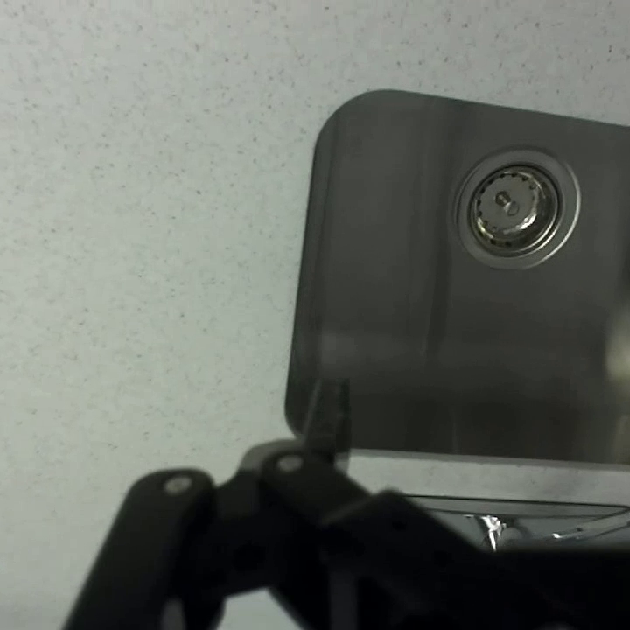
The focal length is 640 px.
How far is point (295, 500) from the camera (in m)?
0.106
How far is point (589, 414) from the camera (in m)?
0.639
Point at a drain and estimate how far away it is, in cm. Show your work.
Position in the image: (518, 198)
Edge pixels: (457, 209), (577, 209)
Size in the image = 577 - 457 = 120 px
Real size ≈ 11.2 cm
Distance = focal length × real size / size in the image = 640 × 11.2 / 120 = 59.7 cm
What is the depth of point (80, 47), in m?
0.344
